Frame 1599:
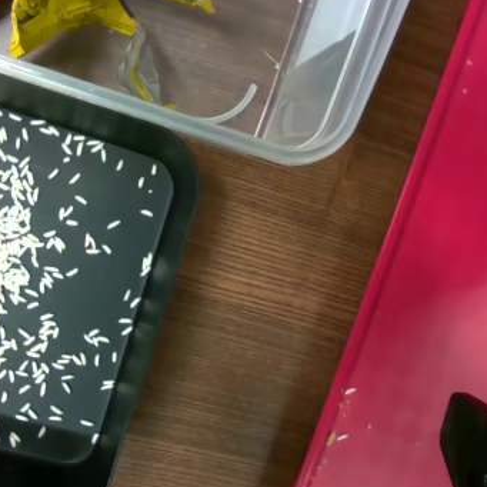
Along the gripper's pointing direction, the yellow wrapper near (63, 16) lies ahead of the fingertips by 5 in.
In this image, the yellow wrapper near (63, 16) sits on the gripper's left.
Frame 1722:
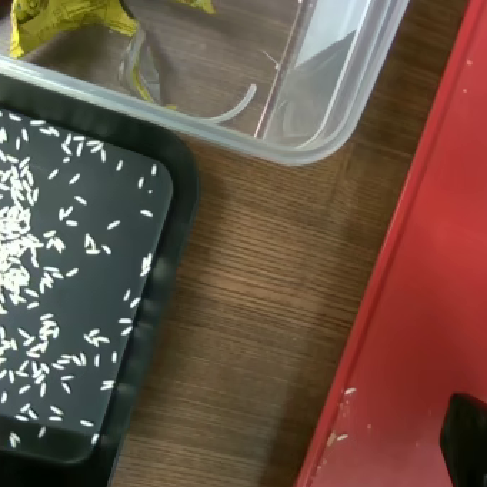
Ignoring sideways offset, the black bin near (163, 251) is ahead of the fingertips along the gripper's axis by 5 in.
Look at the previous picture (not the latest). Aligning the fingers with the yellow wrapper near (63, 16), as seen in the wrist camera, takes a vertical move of 3 in up.
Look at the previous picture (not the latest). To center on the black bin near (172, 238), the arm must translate left.
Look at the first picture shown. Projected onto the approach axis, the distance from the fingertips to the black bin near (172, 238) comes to 5 in.
